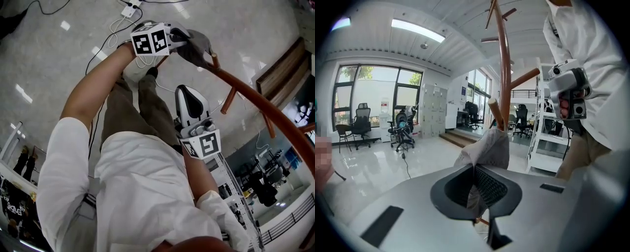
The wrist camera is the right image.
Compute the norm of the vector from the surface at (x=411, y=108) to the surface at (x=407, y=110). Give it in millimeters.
132 millimeters.

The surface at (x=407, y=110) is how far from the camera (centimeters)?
176.3 centimeters.

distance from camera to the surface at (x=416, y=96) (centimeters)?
249.9 centimeters.

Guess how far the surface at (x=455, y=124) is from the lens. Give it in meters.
3.333 meters.

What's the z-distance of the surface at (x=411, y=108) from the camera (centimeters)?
183.1 centimeters.

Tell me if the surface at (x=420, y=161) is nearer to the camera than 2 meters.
Yes.

